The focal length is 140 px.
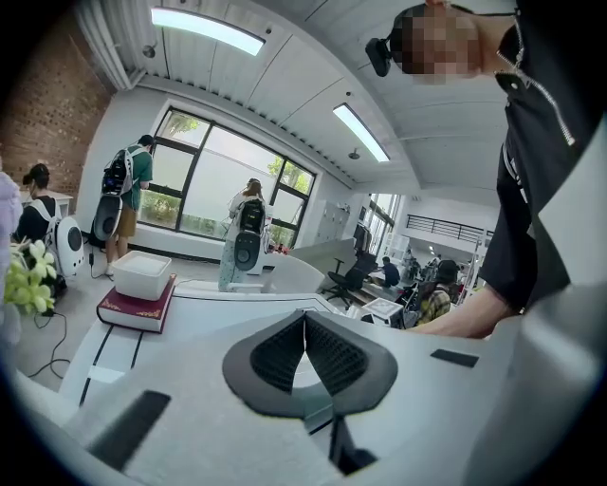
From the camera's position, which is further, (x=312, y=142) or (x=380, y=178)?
(x=380, y=178)

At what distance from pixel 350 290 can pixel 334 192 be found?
8.256ft

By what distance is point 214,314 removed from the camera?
1.167 ft

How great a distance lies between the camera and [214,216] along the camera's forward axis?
252.5cm

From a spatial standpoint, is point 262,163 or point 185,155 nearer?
point 185,155

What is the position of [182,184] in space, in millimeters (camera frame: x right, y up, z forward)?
(-2195, 1037, 2037)

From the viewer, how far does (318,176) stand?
3.47 m

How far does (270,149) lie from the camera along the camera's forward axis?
9.083 ft

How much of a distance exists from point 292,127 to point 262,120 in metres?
0.60

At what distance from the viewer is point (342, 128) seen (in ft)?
6.59

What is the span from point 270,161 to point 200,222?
76.45 inches

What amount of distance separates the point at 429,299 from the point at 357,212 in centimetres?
374.5

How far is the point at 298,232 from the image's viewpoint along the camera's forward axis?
3716mm

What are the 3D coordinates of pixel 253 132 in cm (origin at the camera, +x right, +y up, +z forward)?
(-96.3, 209.6, 227.3)

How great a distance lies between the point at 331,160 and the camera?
3213 mm

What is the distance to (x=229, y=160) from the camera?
241.9 cm

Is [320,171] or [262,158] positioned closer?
[262,158]
